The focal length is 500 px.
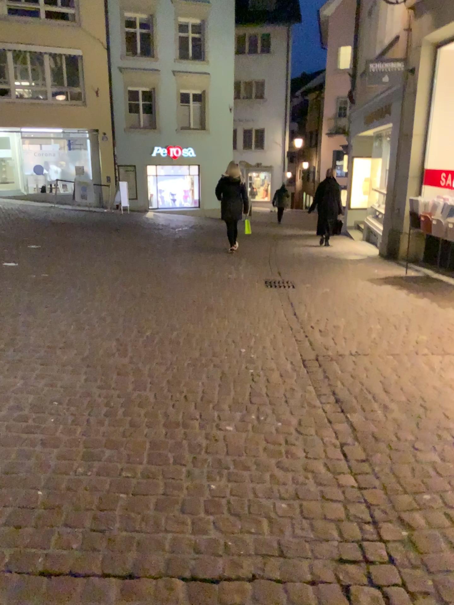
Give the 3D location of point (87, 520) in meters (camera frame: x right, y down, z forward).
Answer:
(-0.52, 0.84, 1.87)

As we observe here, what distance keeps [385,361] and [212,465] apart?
1.76 meters

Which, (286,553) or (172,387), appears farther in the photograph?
(172,387)

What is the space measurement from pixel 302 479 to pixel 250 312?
261 centimetres

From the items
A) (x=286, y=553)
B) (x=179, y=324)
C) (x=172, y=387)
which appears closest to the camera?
(x=286, y=553)

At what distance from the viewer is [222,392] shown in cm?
301

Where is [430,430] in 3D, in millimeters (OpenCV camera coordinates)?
(1072, 705, 2613)

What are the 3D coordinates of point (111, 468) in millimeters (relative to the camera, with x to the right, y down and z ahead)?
(-507, 760, 2197)

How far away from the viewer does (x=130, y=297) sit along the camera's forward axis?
4.97m

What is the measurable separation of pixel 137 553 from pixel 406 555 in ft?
3.15

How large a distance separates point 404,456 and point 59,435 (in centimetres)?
168

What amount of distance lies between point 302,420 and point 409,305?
271 centimetres

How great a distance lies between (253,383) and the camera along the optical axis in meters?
3.16

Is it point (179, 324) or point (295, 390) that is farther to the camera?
point (179, 324)

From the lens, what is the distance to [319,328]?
4.27 metres

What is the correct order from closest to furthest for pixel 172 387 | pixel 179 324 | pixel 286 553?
pixel 286 553 < pixel 172 387 < pixel 179 324

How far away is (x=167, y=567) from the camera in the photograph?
1.67 metres

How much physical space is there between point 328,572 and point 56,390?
1.86m

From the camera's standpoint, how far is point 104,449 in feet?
7.68

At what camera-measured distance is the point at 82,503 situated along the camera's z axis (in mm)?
1958

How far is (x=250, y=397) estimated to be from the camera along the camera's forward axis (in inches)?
117

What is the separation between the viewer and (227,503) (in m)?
2.02
